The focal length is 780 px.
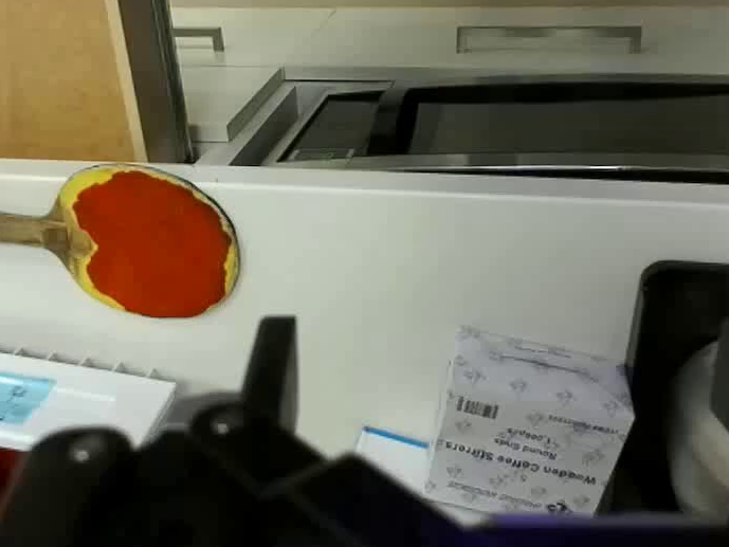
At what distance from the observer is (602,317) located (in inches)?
25.30

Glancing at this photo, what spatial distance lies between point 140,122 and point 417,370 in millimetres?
349

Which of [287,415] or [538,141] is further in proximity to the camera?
[538,141]

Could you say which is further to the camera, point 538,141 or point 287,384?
point 538,141

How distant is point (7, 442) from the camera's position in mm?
664

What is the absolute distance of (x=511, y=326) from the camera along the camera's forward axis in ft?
2.174

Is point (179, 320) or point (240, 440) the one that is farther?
point (179, 320)

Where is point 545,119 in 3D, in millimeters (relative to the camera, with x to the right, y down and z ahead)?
(196, -168, 840)

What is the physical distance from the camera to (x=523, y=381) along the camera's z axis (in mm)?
622

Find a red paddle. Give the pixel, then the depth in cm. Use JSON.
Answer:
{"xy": [152, 241], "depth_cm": 66.8}

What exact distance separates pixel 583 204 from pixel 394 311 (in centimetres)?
18.5

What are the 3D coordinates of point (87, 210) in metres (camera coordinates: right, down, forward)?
(-0.237, -0.054, 0.661)

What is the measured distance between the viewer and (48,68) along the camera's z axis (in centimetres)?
78.9

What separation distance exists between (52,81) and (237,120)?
0.202m

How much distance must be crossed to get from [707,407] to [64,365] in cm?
57.1

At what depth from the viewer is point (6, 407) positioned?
693mm

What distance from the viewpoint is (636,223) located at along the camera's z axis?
0.597 metres

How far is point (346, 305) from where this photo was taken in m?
0.686
